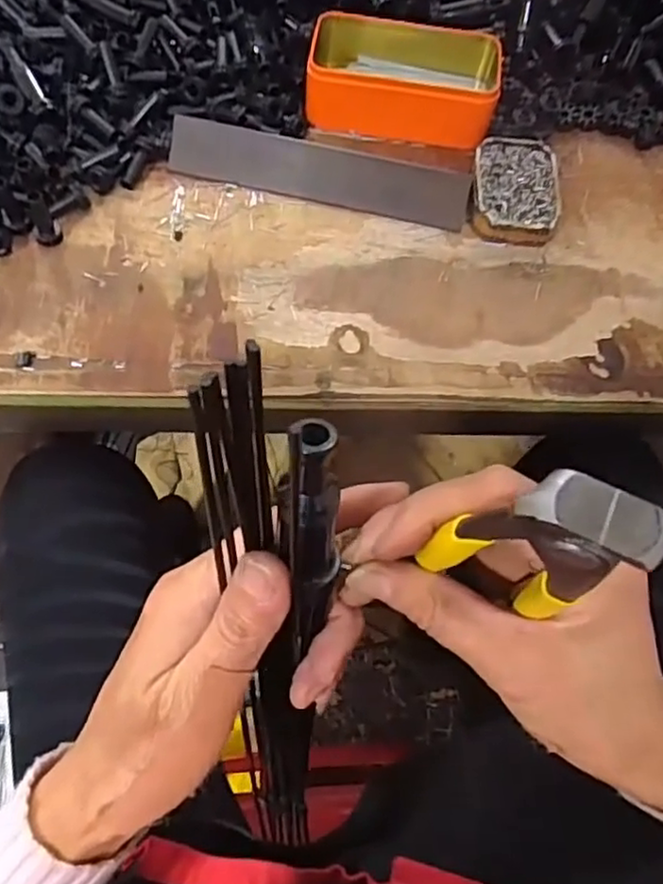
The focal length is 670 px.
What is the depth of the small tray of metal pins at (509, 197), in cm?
49.4
